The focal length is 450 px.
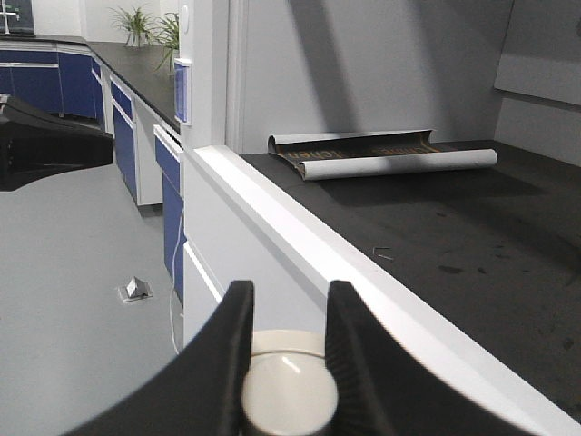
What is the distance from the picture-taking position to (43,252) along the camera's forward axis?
2143 millimetres

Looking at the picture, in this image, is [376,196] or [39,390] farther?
[39,390]

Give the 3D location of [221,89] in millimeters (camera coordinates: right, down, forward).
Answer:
(-130, -204, 806)

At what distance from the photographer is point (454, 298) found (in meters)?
0.491

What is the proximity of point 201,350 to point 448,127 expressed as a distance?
112.4 cm

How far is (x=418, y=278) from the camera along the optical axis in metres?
0.527

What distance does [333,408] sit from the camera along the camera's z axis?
0.300 feet

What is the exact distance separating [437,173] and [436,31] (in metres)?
0.327

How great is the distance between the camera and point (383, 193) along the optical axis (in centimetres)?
77.4

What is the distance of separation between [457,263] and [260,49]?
512 mm

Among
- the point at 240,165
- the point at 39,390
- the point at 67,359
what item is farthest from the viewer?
the point at 67,359

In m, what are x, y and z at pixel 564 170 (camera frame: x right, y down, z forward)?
(0.600, -0.073, 1.006)

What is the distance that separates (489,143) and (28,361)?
1.586 meters

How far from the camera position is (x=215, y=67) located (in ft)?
2.590

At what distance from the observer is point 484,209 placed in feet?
2.473

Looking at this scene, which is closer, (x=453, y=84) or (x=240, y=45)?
(x=240, y=45)

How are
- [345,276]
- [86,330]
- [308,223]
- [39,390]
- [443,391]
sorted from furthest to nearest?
[86,330] → [39,390] → [308,223] → [345,276] → [443,391]

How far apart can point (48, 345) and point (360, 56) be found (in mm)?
1433

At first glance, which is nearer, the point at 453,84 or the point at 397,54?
the point at 397,54

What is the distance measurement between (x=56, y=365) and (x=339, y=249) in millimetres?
1372

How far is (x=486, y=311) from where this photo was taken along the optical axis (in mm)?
474

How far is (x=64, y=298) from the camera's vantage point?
6.013 ft

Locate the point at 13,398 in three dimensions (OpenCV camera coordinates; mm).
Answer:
(-849, 591, 1359)
